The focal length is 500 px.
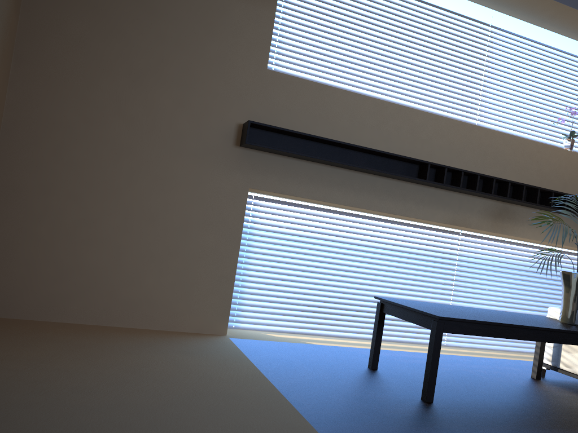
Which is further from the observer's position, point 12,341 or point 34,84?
point 34,84

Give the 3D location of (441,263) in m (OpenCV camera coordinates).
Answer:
(1.79, 0.39, 5.86)

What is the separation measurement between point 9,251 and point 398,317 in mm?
3167

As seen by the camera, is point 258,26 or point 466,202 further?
point 466,202

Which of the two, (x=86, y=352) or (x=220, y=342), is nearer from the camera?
(x=86, y=352)

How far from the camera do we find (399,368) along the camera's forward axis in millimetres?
4380

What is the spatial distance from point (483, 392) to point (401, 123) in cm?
274

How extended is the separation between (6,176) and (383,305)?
10.7 ft

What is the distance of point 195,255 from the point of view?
4.55m

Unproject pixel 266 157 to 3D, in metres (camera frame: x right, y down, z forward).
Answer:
(-0.22, -0.68, 4.75)

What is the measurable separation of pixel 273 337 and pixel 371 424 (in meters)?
2.16

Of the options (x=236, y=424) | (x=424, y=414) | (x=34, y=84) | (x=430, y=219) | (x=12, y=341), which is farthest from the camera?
(x=430, y=219)

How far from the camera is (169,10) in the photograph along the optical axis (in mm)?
4412

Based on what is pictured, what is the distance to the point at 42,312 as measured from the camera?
4145mm

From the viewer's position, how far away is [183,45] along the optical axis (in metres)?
4.46

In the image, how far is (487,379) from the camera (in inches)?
177

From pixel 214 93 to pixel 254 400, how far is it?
2.80 metres

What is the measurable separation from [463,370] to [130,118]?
3812 mm

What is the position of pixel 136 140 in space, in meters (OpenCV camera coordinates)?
(-1.33, -0.77, 4.35)

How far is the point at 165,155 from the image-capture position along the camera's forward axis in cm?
444

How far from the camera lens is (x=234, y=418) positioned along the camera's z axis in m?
2.63

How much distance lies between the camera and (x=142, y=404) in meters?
2.62

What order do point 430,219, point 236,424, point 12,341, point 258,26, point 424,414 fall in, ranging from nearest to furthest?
point 236,424, point 424,414, point 12,341, point 258,26, point 430,219
